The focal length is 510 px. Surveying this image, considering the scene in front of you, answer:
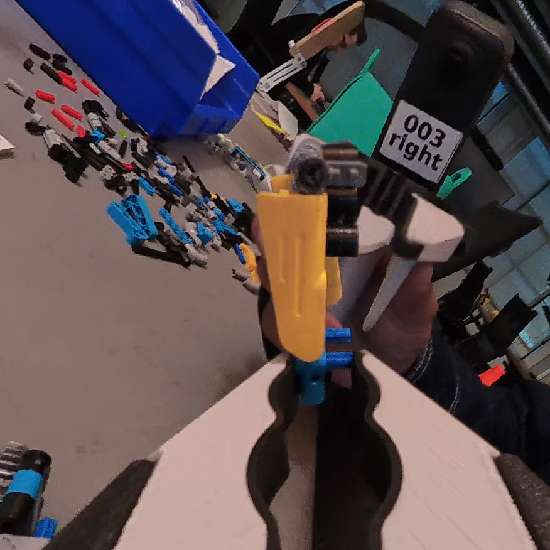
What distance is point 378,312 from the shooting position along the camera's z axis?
0.216 m

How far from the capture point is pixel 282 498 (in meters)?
0.270

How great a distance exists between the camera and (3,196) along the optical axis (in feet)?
0.986

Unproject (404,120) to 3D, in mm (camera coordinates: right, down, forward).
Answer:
(74, -80, 303)

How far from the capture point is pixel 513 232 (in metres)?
1.084

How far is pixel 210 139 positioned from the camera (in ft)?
2.372

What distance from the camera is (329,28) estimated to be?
5.405ft

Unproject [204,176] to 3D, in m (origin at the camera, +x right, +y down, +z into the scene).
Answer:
(-0.070, -0.097, 0.615)

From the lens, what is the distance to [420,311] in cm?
28.0

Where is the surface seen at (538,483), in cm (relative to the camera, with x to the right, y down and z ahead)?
(4.6, 3.6, 7.7)

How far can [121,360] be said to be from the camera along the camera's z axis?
264mm

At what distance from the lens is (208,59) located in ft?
1.713
